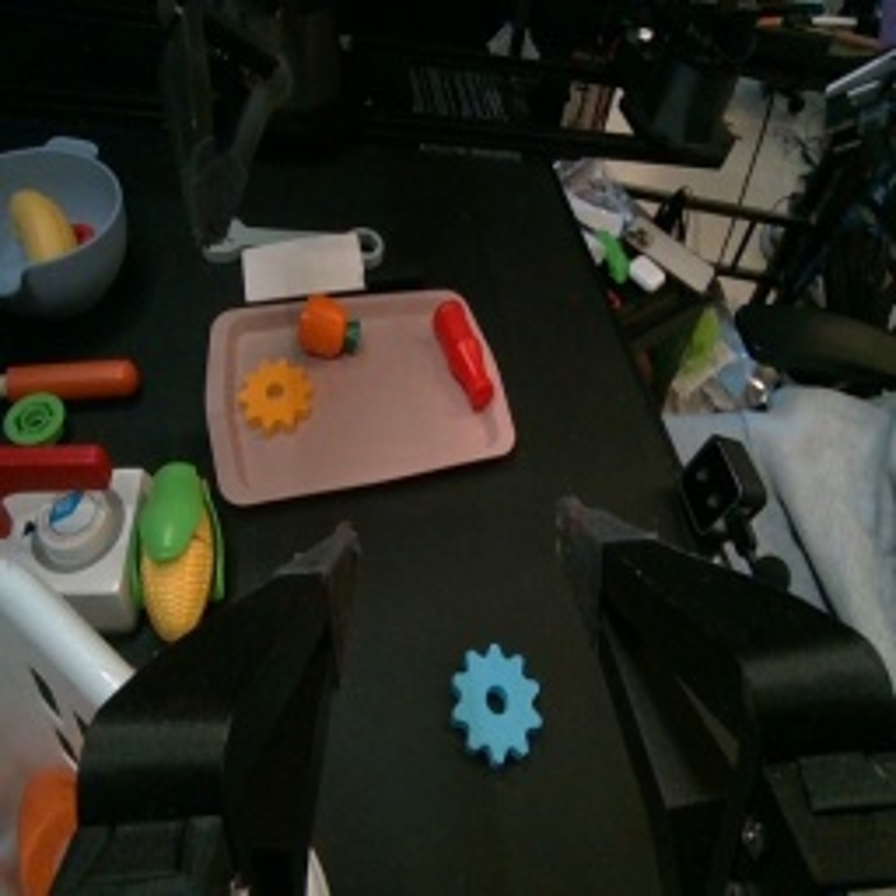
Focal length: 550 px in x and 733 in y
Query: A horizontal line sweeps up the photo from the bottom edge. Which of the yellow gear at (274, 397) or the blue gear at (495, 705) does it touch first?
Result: The blue gear
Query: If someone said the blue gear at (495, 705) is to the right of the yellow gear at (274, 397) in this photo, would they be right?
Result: Yes
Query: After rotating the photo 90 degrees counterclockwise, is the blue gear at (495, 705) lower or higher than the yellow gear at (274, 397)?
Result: Higher
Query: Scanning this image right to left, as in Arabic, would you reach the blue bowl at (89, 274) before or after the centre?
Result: After
